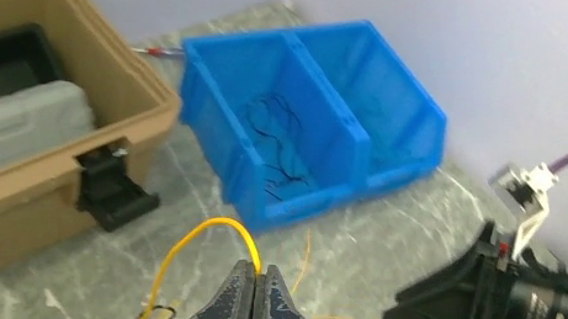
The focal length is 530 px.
Q1. Before I pick it up, is the blue two-compartment plastic bin wider than 600 millimeters? Write 1 for yes and 0 for no.
A1. 0

Q2. I'd like the distance from the camera to the blue two-compartment plastic bin.
A2. ~699 millimeters.

